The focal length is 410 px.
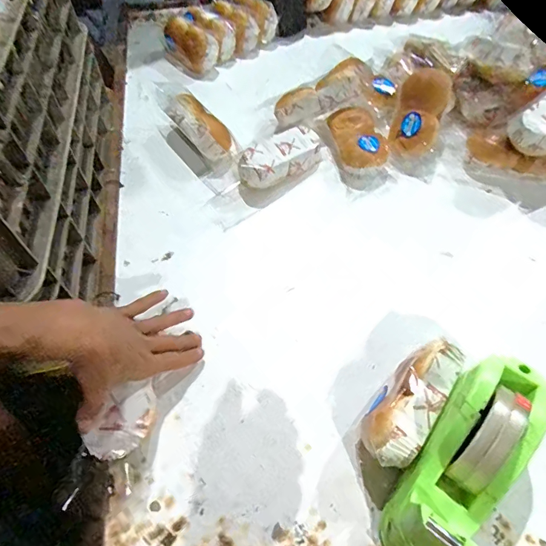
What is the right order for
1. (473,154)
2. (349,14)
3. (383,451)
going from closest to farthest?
(383,451) < (473,154) < (349,14)

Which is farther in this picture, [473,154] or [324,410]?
[473,154]

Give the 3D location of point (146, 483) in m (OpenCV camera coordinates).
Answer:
(-0.135, 0.224, 0.440)

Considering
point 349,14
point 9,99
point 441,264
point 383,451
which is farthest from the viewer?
point 349,14

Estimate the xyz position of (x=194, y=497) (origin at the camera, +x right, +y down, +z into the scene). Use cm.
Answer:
(-8.2, 23.4, 43.1)

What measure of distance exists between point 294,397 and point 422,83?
0.529m

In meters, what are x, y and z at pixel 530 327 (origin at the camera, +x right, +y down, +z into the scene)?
(0.326, 0.069, 0.523)

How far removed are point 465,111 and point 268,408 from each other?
0.597m

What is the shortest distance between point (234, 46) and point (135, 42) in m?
0.230

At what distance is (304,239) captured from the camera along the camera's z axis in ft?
1.989

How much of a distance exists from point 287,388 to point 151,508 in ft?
0.614

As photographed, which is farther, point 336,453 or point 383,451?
point 336,453

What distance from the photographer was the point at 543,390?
1.236 feet

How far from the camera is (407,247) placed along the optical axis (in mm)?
586

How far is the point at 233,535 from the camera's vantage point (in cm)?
41.1

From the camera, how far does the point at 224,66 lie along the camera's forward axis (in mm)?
862

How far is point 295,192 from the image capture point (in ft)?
2.145

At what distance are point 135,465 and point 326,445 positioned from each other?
0.682ft

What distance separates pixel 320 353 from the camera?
51.0cm

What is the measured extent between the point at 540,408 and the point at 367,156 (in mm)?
419

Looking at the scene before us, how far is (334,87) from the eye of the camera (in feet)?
2.199

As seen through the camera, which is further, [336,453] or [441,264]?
[441,264]

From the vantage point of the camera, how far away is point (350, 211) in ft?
2.070
